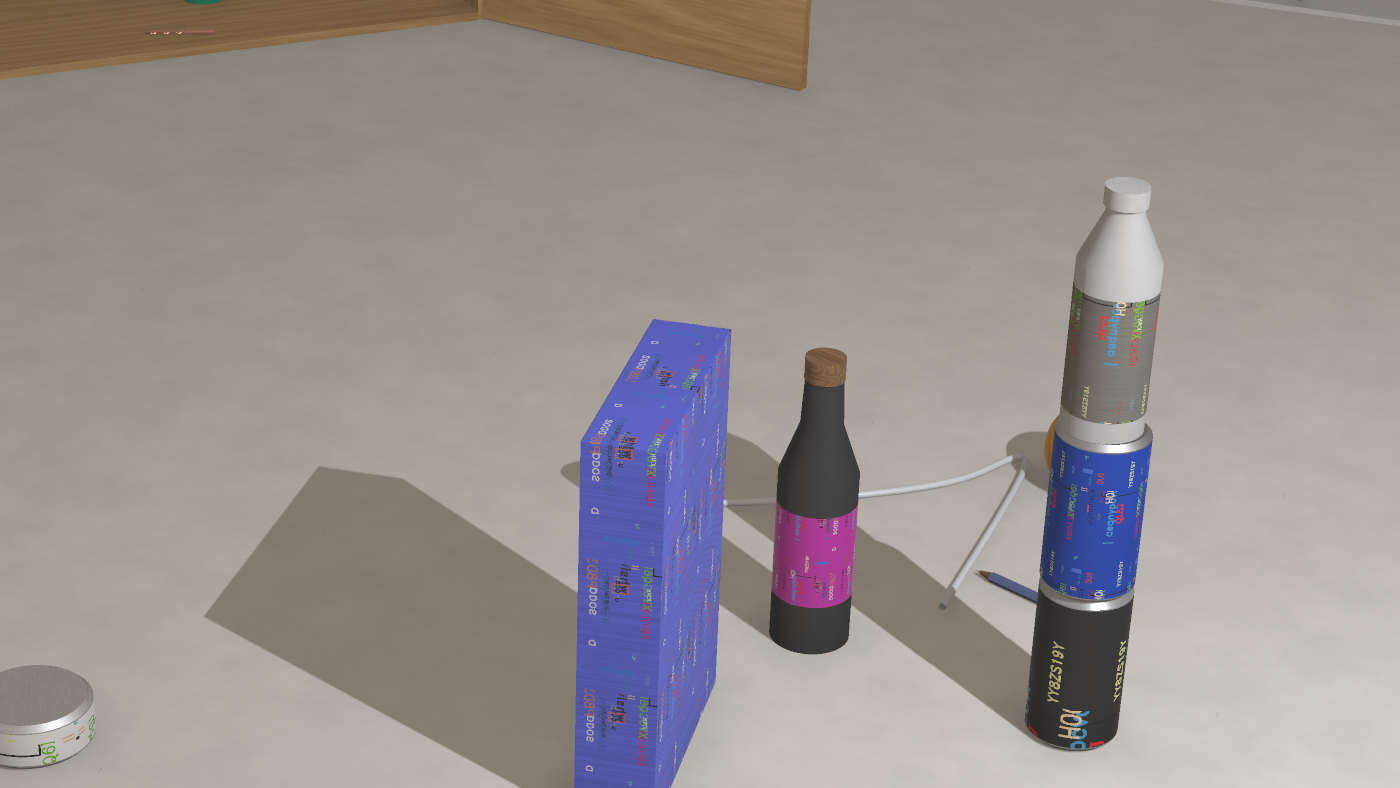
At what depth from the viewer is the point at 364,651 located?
6.699ft

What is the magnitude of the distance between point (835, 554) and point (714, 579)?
4.41 inches

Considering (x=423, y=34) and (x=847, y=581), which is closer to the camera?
(x=847, y=581)

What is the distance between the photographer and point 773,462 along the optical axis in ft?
7.645

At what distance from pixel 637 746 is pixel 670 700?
0.142ft

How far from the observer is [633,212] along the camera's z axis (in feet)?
9.190

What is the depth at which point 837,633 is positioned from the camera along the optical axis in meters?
2.061

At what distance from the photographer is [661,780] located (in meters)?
1.861

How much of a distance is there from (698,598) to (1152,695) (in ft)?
1.185

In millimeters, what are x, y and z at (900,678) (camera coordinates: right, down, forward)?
(147, 208, 2035)

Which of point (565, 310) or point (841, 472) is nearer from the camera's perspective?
point (841, 472)

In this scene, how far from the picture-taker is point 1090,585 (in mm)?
1892

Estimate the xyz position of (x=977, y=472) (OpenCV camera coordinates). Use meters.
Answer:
(0.231, 0.065, 2.316)

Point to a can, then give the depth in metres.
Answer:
[1094,516], 1.868 metres

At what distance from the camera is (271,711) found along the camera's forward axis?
1.966 metres

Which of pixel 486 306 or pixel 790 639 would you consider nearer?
pixel 790 639

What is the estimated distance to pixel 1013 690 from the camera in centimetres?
202.6

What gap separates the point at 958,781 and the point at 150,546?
0.673m
